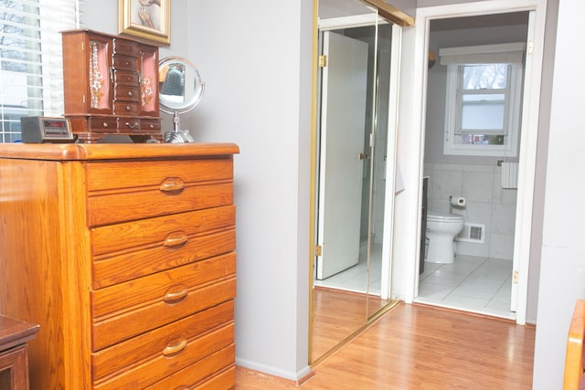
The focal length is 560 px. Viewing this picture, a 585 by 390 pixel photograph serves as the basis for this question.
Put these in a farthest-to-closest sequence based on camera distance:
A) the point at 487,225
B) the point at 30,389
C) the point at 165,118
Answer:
the point at 487,225 → the point at 165,118 → the point at 30,389

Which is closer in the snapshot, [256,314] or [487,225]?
[256,314]

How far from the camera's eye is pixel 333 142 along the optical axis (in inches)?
123

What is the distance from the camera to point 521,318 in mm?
3594

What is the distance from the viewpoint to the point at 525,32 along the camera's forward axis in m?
5.20

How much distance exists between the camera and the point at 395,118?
3891mm

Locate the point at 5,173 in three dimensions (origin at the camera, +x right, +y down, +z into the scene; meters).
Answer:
(-0.96, -0.07, 1.88)

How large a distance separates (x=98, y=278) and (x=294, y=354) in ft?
4.04

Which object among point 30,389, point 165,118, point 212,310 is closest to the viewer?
point 30,389

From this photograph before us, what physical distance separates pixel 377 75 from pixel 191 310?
6.91 ft

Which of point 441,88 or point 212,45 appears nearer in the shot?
point 212,45

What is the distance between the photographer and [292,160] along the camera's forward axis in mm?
2582

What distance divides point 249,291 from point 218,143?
891 millimetres

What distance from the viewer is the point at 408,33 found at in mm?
3875

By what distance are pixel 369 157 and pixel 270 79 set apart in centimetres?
115

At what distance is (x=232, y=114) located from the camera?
2725 millimetres

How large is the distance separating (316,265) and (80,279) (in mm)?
1457

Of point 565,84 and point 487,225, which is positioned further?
point 487,225

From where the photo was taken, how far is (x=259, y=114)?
265cm

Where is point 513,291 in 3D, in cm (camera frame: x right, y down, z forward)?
(148, 65, 374)

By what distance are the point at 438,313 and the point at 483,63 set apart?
2813 millimetres

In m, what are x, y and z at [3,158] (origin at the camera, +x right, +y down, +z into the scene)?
(-0.97, -0.12, 1.88)

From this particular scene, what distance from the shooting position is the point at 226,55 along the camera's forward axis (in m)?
2.71
